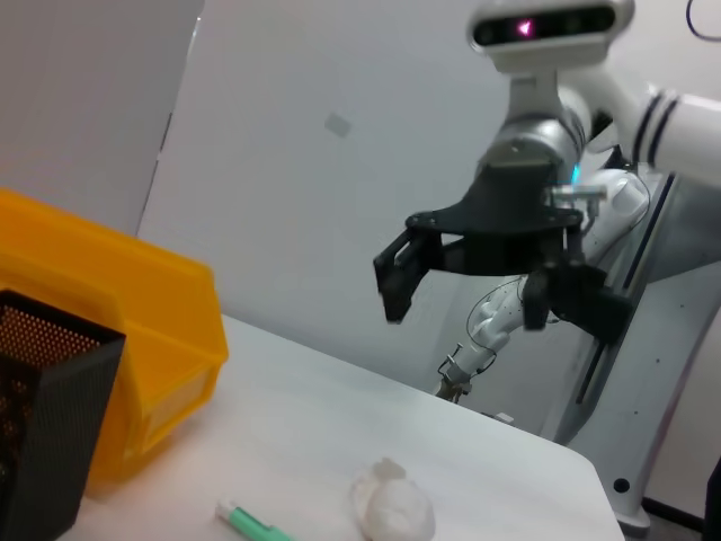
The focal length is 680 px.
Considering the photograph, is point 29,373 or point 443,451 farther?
point 443,451

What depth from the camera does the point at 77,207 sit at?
0.713 m

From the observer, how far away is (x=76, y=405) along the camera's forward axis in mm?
321

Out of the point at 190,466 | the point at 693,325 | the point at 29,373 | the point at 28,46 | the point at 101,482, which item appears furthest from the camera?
the point at 693,325

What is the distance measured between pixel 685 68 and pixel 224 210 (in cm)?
202.2

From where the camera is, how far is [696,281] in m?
1.881

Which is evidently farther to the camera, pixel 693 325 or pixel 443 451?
pixel 693 325

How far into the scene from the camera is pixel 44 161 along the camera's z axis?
65.9 centimetres

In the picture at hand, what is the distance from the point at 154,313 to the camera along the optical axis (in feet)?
1.676

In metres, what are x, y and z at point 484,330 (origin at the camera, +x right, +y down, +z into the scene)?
(0.393, 0.171, 2.042)

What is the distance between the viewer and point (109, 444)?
391 millimetres

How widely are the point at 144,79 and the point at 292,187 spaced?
20.3 cm

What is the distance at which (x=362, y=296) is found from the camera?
84.3cm

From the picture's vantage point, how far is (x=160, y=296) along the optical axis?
20.00 inches

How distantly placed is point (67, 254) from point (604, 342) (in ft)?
5.623

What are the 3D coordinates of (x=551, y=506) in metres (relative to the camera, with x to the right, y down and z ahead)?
(0.171, 0.201, 0.597)

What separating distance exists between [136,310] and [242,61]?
412 mm

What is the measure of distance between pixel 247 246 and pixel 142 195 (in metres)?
0.140

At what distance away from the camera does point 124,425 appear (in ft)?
1.266

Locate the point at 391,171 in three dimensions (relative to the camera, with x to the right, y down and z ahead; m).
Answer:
(0.046, -0.121, 0.819)

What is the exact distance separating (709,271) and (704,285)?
0.041 meters

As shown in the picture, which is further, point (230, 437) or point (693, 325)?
point (693, 325)

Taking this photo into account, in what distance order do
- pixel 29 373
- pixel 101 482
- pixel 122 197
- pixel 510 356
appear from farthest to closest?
pixel 510 356, pixel 122 197, pixel 101 482, pixel 29 373
